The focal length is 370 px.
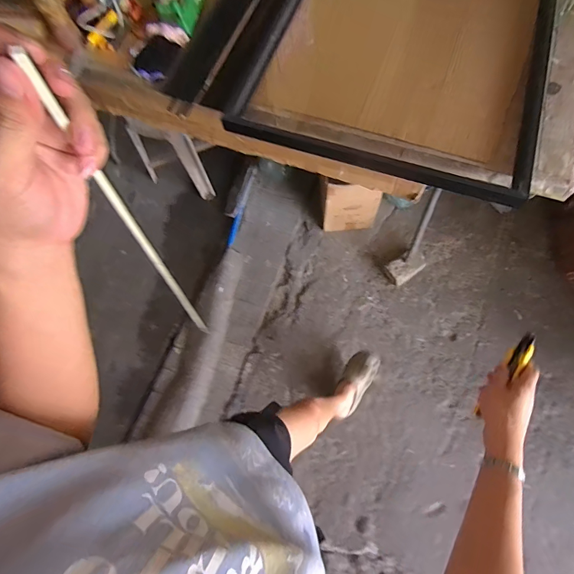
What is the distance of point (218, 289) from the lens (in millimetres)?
1502

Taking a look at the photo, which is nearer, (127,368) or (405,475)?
(405,475)

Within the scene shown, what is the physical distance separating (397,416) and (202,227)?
114.1cm

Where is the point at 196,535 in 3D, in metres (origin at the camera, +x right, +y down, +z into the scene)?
(-0.071, 0.197, 0.307)

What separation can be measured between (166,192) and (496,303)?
4.862 ft

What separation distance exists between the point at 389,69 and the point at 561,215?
1119 mm

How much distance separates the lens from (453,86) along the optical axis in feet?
2.857

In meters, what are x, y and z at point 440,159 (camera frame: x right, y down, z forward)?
(0.357, -0.295, 0.813)

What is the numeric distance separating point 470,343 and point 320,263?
668mm

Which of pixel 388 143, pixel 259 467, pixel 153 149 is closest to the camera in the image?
pixel 259 467

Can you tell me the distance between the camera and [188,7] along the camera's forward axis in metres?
0.971

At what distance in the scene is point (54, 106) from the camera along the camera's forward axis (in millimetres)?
201

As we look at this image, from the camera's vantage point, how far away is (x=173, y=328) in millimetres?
1476

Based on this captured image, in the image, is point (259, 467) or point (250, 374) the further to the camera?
point (250, 374)

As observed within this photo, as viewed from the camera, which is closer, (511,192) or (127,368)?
(511,192)

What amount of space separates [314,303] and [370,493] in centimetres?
70.0

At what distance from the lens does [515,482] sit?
16.55 inches

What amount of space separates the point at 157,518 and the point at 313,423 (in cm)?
61.9

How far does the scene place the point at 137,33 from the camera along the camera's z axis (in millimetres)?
1033

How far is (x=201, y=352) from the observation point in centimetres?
145.8

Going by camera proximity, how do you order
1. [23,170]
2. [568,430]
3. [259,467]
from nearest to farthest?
[23,170], [259,467], [568,430]

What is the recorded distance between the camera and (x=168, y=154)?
5.124 ft

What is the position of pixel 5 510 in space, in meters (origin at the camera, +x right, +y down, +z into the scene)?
(-0.147, 0.117, 0.208)
